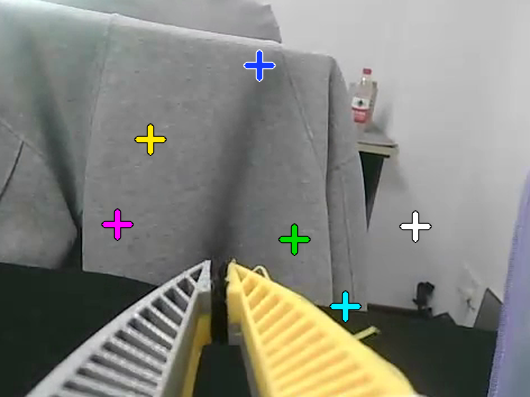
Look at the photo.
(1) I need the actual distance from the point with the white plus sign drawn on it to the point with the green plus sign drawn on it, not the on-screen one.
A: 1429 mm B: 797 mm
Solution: A: 1429 mm
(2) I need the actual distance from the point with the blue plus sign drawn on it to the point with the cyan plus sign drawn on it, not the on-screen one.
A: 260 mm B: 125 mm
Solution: A: 260 mm
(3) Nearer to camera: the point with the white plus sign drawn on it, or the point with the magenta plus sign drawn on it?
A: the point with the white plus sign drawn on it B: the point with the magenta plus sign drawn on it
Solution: B: the point with the magenta plus sign drawn on it
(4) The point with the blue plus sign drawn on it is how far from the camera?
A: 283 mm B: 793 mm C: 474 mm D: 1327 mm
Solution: C: 474 mm
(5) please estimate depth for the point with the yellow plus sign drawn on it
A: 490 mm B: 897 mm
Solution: A: 490 mm
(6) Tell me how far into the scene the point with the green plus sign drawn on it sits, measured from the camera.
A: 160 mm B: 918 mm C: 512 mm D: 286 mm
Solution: C: 512 mm
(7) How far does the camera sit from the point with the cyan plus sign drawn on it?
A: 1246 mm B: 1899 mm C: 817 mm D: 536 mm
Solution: D: 536 mm
